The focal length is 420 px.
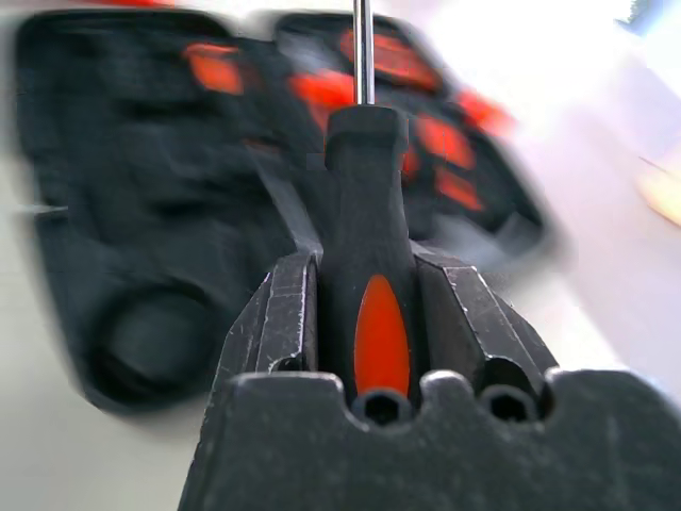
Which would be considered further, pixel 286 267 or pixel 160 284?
pixel 160 284

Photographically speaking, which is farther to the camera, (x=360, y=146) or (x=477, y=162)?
(x=477, y=162)

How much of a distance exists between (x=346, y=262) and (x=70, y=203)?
6.27 inches

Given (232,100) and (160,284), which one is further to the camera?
(232,100)

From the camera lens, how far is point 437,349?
7.4 cm

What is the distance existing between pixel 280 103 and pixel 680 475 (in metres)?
0.264

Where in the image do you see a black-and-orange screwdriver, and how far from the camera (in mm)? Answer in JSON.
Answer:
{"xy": [367, 257], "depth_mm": 84}

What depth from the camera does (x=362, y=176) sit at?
0.092m

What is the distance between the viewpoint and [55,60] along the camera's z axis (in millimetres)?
231

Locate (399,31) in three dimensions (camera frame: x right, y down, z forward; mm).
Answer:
(53, -178, 336)

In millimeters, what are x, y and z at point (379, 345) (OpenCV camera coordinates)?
(8, 16, 75)

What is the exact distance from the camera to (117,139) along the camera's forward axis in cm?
22.1

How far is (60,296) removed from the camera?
6.31 inches

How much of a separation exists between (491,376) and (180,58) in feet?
0.887

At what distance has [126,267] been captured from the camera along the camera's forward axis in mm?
181

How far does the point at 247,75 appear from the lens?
271 mm

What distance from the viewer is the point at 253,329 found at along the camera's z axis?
0.065 m

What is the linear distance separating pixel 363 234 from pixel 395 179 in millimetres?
16
